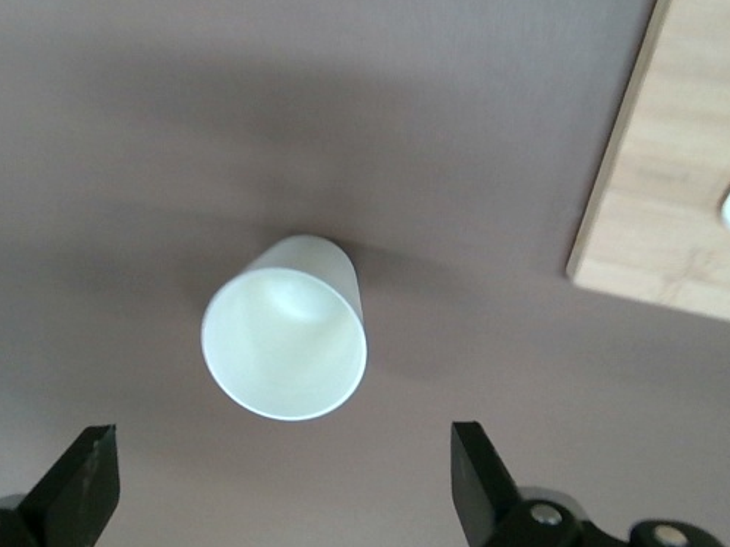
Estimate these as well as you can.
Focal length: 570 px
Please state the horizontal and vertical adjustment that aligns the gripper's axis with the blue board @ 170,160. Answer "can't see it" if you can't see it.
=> can't see it
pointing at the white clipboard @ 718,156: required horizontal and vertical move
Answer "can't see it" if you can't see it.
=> can't see it
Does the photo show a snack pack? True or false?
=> false
